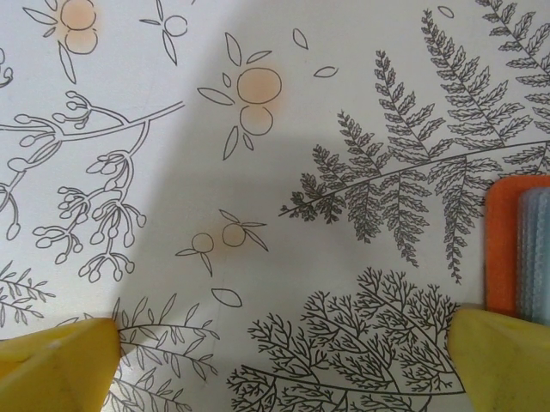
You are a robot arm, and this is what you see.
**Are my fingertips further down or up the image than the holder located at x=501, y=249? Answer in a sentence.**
In the image, the fingertips appear further down.

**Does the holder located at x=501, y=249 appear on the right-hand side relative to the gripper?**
yep

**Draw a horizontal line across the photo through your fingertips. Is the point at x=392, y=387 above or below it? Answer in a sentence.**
The point at x=392, y=387 appears below the fingertips in the photo.

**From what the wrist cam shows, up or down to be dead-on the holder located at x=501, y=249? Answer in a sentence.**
To point straight at the holder located at x=501, y=249, the robot's hand shifts in its camera picture up.

